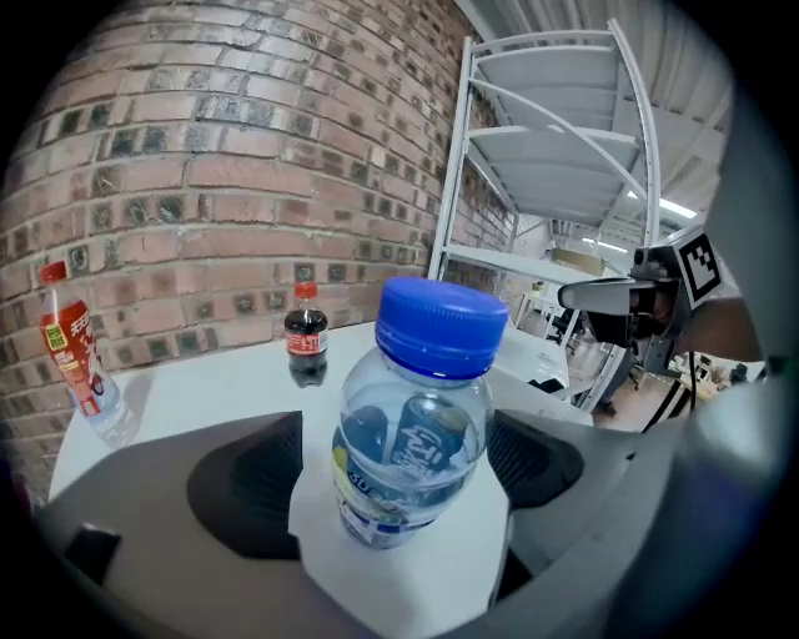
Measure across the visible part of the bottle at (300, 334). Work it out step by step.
True size ~ 5.4 cm
Endpoints: (286, 334), (326, 334)
Apparent size = 326 - 286 = 40 px
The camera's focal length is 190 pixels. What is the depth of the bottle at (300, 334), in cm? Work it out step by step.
Depth = focal length * true size / apparent size = 190 * 5.4 / 40 = 25.6 cm
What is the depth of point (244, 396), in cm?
22.5
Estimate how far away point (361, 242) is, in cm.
45.3
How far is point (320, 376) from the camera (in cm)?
27.6
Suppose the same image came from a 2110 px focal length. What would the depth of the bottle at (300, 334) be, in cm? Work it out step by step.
Depth = focal length * true size / apparent size = 2110 * 5.4 / 40 = 284.9 cm
